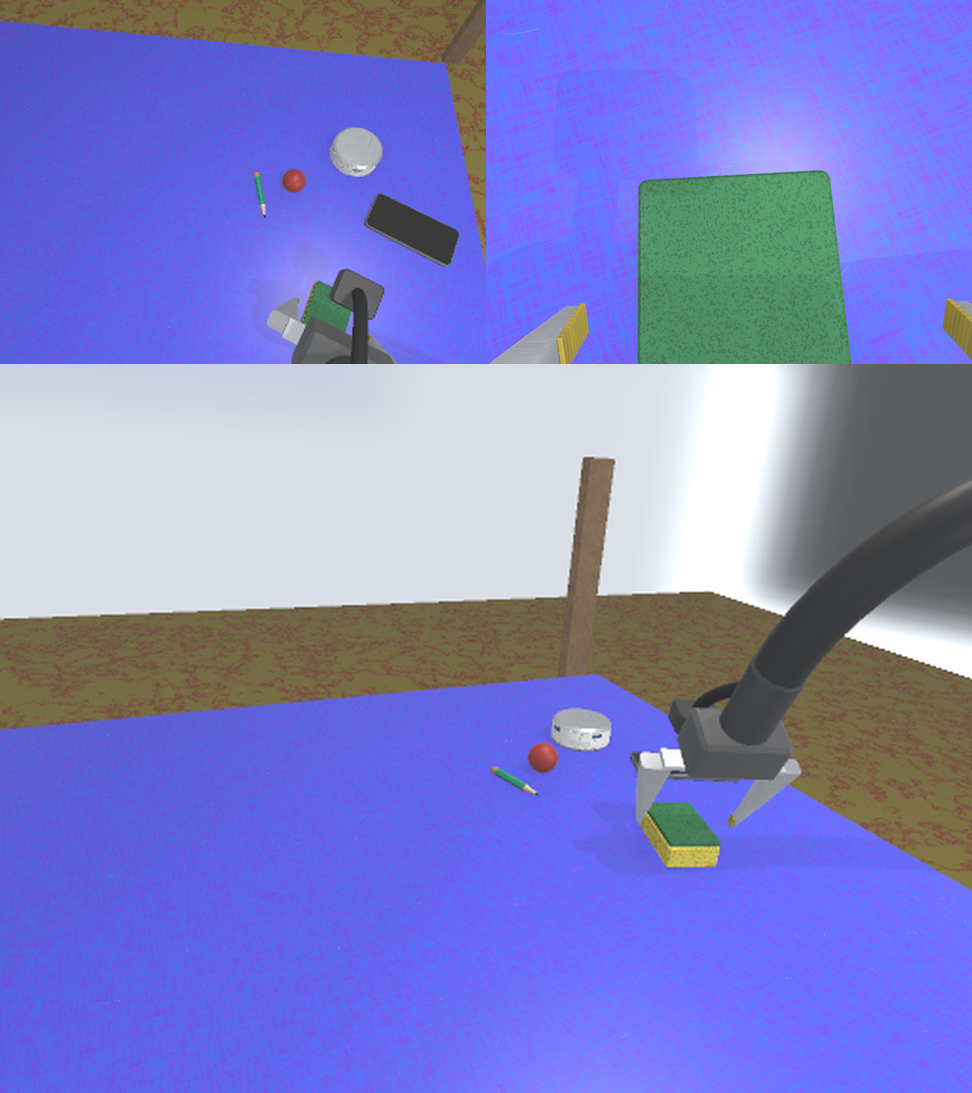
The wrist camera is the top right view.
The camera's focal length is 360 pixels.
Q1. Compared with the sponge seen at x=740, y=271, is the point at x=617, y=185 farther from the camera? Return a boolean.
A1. True

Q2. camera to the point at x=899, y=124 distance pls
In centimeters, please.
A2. About 14.3 centimeters.

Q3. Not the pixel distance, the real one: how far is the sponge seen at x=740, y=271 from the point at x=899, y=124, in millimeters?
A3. About 90 millimeters.

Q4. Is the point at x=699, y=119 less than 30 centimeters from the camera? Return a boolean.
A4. True

